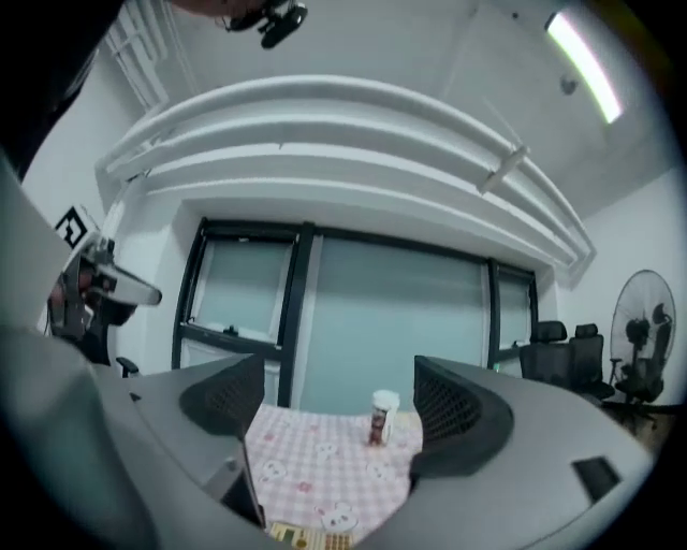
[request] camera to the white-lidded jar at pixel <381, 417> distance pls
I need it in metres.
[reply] 0.400 m
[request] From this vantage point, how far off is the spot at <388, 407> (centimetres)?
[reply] 40.5 cm
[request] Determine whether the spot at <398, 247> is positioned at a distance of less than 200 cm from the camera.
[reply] yes
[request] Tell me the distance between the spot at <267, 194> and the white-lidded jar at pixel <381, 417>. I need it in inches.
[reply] 45.4 in
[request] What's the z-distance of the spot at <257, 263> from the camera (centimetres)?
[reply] 110.0 cm
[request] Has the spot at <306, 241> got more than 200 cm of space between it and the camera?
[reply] no
